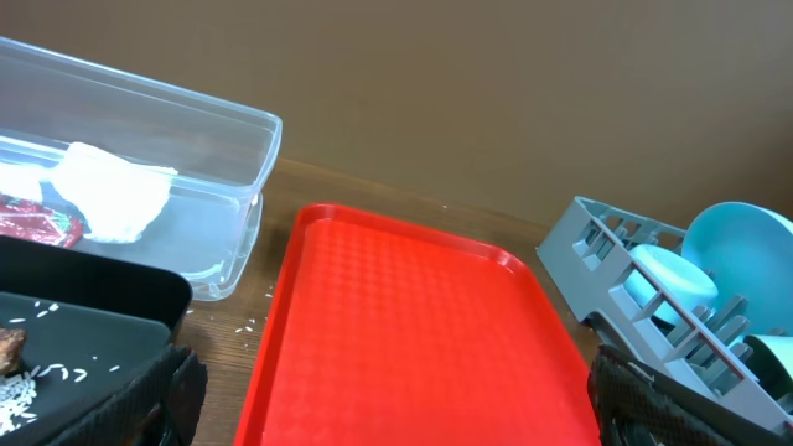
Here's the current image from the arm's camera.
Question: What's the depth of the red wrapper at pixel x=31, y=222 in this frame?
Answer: 30.0 centimeters

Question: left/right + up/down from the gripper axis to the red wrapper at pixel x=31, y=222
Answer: left: 27.6 centimeters; down: 5.9 centimeters

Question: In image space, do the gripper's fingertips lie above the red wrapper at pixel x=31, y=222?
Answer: no

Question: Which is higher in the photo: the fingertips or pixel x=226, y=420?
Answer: the fingertips

